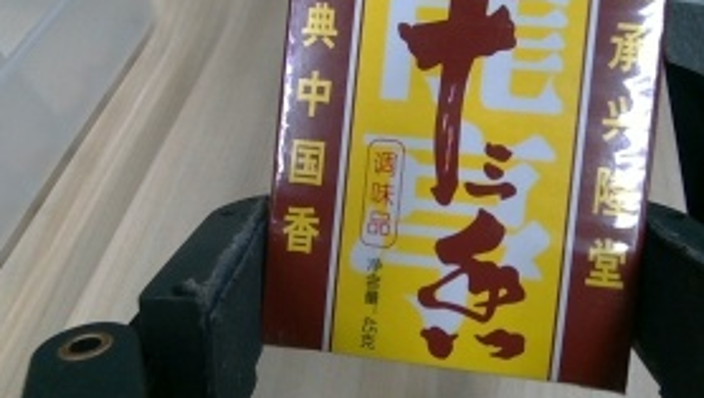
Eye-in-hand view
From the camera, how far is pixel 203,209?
Approx. 7.8 inches
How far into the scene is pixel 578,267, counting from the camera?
Approx. 3.3 inches
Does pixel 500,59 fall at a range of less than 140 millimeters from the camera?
Yes
